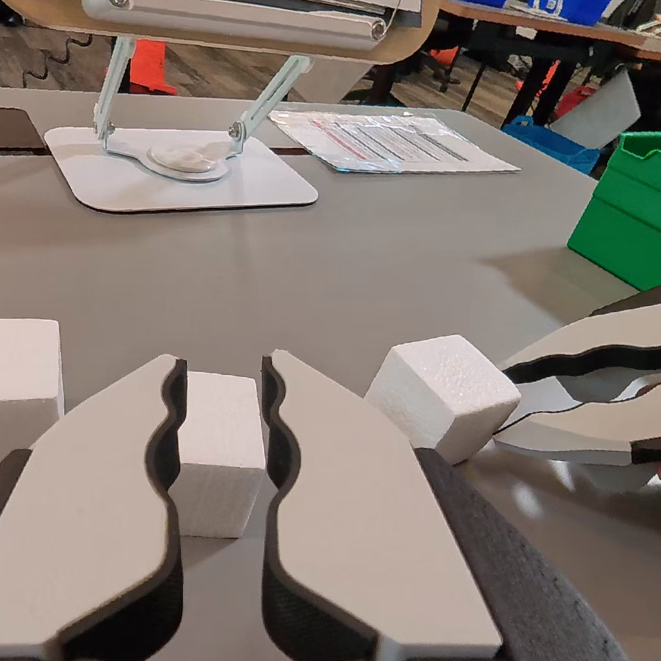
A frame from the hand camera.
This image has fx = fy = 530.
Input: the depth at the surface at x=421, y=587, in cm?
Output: 7.0
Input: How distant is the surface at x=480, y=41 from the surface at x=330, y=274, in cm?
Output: 239.3
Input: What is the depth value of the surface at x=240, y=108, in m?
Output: 0.688
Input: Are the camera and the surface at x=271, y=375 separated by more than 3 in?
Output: yes
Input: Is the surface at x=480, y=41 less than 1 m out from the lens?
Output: no
